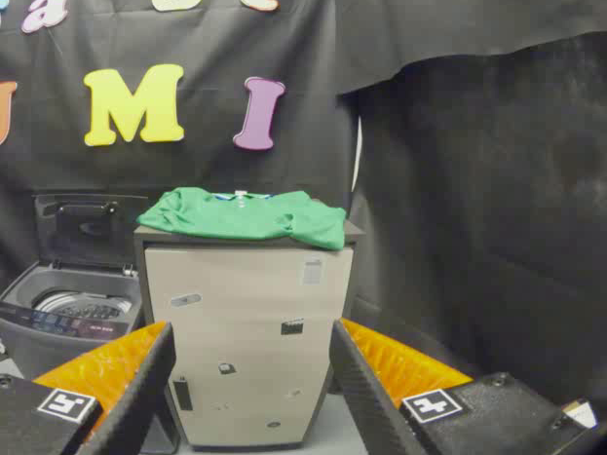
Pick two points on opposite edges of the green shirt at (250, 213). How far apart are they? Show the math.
True size ≈ 33.8 cm
Edge pixels: (155, 204), (343, 223)
Apparent size = √((343 − 155)² + (223 − 204)²) = 189 px
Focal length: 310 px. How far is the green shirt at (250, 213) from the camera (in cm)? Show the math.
Depth = focal length × true size / apparent size = 310 × 33.8 / 189 = 55.4 cm
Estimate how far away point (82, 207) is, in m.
0.728
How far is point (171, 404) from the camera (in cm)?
58.7
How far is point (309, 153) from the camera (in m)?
1.091
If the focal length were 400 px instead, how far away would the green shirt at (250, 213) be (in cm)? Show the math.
Depth = focal length × true size / apparent size = 400 × 33.8 / 189 = 71.5 cm
